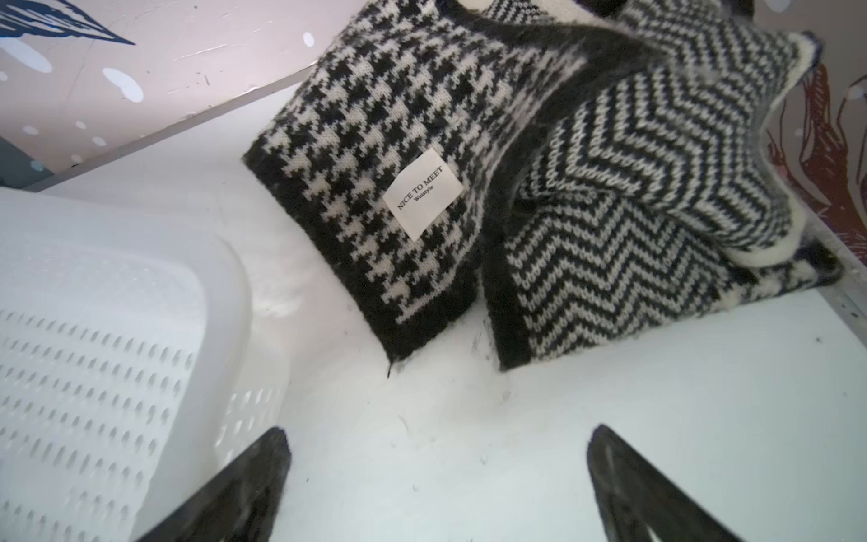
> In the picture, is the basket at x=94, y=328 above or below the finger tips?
The basket at x=94, y=328 appears above the finger tips in the picture.
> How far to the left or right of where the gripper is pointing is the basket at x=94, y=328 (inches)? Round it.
Something like 9 inches left.
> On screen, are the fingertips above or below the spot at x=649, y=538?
The fingertips appear above the spot at x=649, y=538 in the photo.
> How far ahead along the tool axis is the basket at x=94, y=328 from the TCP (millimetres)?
Around 104 millimetres forward.
